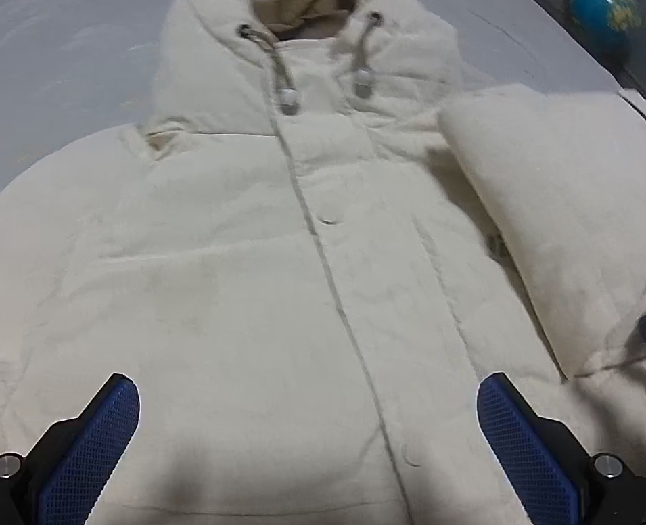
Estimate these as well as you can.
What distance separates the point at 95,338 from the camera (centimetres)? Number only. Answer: 19.9
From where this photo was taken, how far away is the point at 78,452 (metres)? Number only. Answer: 0.070
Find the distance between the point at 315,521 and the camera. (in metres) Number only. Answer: 0.168
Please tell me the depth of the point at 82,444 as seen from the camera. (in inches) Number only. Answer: 2.8
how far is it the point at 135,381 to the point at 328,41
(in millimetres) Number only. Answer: 271
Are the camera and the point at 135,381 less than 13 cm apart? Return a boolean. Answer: False
